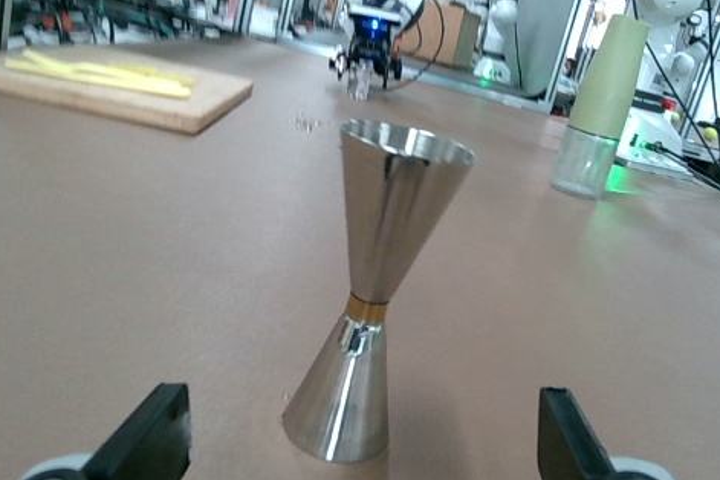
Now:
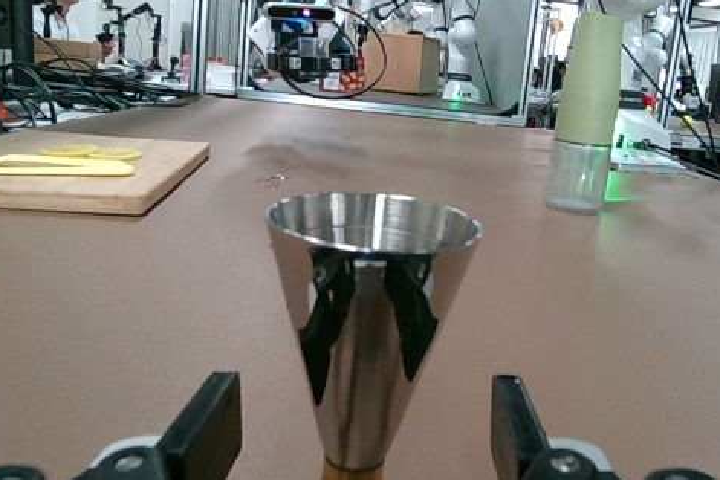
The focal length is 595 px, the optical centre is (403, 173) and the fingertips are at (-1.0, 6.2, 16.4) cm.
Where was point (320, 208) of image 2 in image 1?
[373, 131]
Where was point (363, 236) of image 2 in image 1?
[399, 148]
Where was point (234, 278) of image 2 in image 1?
[272, 196]
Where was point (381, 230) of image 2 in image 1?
[412, 147]
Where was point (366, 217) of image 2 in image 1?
[401, 140]
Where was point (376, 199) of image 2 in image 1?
[410, 132]
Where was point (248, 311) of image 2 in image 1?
[283, 221]
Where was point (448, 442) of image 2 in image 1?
[433, 334]
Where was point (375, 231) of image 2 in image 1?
[407, 147]
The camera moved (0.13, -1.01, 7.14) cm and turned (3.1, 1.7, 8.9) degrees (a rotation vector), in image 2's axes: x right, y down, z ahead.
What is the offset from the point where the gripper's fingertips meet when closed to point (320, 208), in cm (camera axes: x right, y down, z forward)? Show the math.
Match in image 1: (373, 131)
Lens distortion: small
Corrected for the turn = (373, 131) rotated by (-3.1, -1.7, -8.9) degrees = (352, 170)
Shift in y = 170 − 208 = -38 px
Pixels from centre = 170 − 173 = -3 px
Depth = (focal length × move down − pixels from centre × move ahead) ÷ shift = (595 × (-1.01) − (-3) × 7.14) ÷ (-38) = (-600.95 − (-21.42)) ÷ (-38) = -579.53 ÷ (-38) = 15.3 cm
Right of the camera = (x − centre x) × depth ÷ focal length = (320 − 403) × 15.3 ÷ 595 = -2.1 cm
Down from the camera = (y − centre y) × depth ÷ focal length = (208 − 173) × 15.3 ÷ 595 = 0.9 cm
Offset = (right, down, depth) − fingertips = (-2.1, 0.9, 15.3) − (-1.0, 6.2, 16.4) = (-1.1, -5.3, -1.1) cm
Is that point where the fingertips would close? no
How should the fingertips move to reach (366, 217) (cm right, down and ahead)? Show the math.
Match in image 1: (401, 140)
Lens distortion: small
Corrected for the turn = (401, 140) rotated by (-3.1, -1.7, -8.9) degrees = (381, 174)
Shift in y = 174 − 217 = -43 px
Pixels from centre = 174 − 173 = 1 px
Depth = (focal length × move down − pixels from centre × move ahead) ÷ shift = (595 × (-1.01) − 1 × 7.14) ÷ (-43) = (-600.95 − 7.14) ÷ (-43) = -608.09 ÷ (-43) = 14.1 cm
Right of the camera = (x − centre x) × depth ÷ focal length = (366 − 403) × 14.1 ÷ 595 = -0.9 cm
Down from the camera = (y − centre y) × depth ÷ focal length = (217 − 173) × 14.1 ÷ 595 = 1.0 cm
Offset = (right, down, depth) − fingertips = (-0.9, 1.0, 14.1) − (-1.0, 6.2, 16.4) = (0.1, -5.2, -2.3) cm
Is that point where the fingertips would close? no
